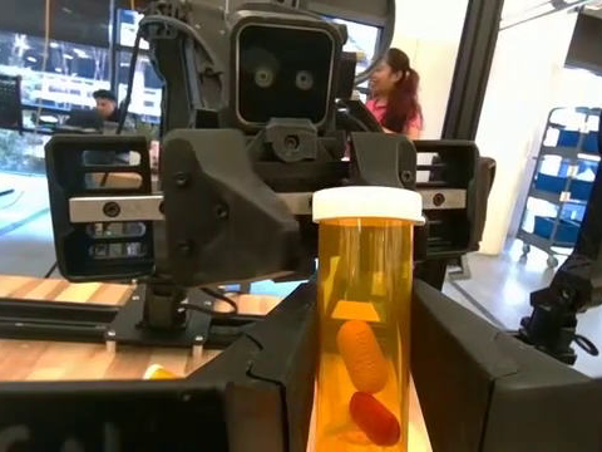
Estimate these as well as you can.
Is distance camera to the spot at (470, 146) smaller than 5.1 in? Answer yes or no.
No
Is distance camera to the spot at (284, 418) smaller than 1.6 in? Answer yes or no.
No
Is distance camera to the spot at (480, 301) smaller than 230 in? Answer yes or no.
Yes
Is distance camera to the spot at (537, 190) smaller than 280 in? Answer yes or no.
Yes
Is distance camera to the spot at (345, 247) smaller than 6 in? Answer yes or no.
Yes
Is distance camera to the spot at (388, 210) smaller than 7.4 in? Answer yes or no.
Yes
